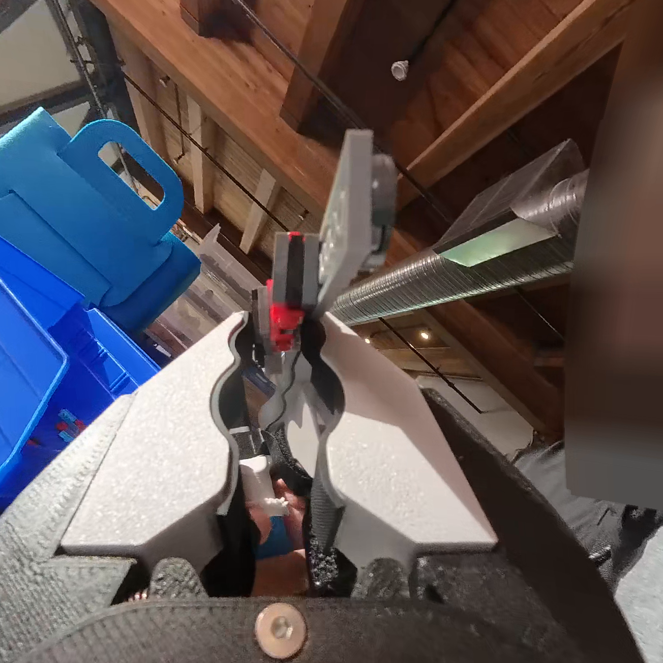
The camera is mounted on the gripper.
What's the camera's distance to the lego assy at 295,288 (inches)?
Approx. 4.3 in
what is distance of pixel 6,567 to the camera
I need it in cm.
Approx. 5.3 cm
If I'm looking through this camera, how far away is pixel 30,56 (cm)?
Approx. 445.7 cm
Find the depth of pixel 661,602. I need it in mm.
Approx. 253 mm
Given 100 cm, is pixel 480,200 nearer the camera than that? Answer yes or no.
No
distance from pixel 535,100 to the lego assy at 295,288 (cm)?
Approx. 284.6 cm
